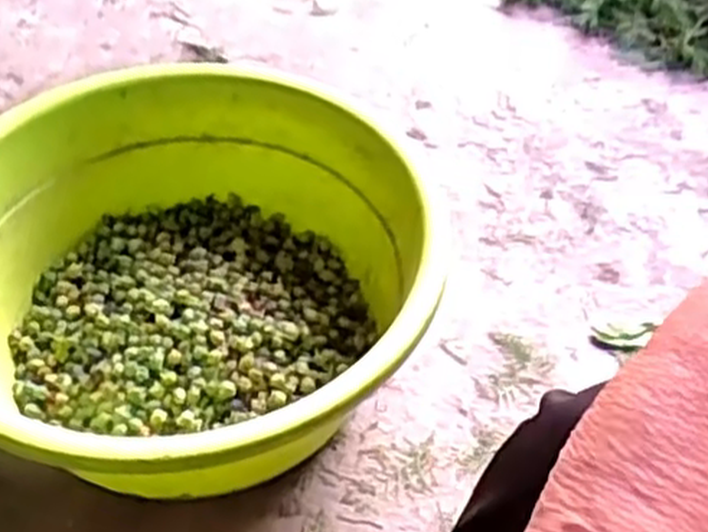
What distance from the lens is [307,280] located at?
2.838 feet

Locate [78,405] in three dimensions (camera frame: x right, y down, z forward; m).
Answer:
(-0.242, 0.123, 0.778)

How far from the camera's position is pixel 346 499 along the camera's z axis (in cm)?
77.1

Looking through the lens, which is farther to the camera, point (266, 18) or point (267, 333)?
point (266, 18)

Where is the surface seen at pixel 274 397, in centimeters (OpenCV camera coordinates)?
(-6.9, 11.4, 77.0)

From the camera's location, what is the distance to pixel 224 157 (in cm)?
90.7

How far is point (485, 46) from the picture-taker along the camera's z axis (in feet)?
4.014

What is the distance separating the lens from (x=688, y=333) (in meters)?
0.258

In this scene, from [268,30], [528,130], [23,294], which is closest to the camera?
[23,294]

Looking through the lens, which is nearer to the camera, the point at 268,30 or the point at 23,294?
the point at 23,294

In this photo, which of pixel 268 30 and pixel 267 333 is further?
pixel 268 30

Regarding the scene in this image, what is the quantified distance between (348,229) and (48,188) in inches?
11.53

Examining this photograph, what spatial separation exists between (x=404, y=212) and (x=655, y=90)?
22.35 inches

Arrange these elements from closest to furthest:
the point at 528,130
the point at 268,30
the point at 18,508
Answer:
the point at 18,508
the point at 528,130
the point at 268,30

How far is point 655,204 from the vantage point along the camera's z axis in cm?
104.8

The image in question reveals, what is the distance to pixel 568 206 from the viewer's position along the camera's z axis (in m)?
1.025

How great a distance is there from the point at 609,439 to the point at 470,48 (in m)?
1.038

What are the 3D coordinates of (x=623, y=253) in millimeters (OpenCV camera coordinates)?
(302, -15, 988)

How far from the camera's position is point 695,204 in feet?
3.434

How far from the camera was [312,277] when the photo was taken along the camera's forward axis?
87.0 centimetres

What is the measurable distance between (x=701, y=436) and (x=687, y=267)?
0.788 m

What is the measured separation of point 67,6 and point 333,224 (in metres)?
0.655

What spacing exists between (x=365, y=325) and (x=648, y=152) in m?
0.488
